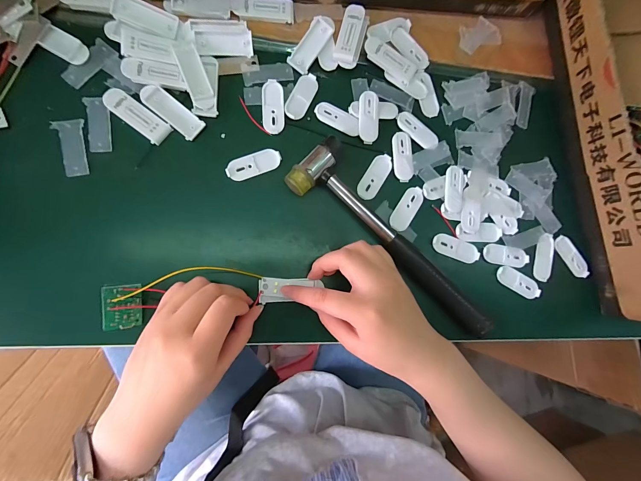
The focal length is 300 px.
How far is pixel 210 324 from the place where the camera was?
0.664ft

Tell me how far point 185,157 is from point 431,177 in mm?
234

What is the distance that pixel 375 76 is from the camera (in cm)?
30.5

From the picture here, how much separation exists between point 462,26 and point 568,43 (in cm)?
10.6

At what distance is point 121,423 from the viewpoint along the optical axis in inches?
8.06

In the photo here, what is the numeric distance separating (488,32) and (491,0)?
28mm

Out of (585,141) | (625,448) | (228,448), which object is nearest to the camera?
(585,141)

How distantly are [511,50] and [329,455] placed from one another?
48.4 cm

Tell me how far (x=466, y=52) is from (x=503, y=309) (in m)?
0.272

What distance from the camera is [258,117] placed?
279 millimetres

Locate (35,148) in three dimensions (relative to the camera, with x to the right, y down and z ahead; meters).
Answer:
(-0.233, -0.075, 0.245)

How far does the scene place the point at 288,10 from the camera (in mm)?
285

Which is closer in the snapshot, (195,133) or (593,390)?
(195,133)

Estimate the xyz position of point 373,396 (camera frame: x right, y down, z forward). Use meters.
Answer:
(0.078, 0.232, 0.446)

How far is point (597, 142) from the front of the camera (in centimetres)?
29.2

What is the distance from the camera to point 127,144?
10.17 inches

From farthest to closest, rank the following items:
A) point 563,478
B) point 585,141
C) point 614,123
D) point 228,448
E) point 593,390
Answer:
1. point 593,390
2. point 228,448
3. point 585,141
4. point 614,123
5. point 563,478

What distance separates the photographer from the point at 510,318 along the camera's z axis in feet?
1.014

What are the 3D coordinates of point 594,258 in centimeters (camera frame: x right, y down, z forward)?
(29.1, 1.9, 31.9)

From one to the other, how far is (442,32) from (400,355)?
12.87 inches

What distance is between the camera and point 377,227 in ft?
0.901

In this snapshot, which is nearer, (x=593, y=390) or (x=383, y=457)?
(x=383, y=457)

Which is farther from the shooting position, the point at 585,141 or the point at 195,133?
the point at 585,141
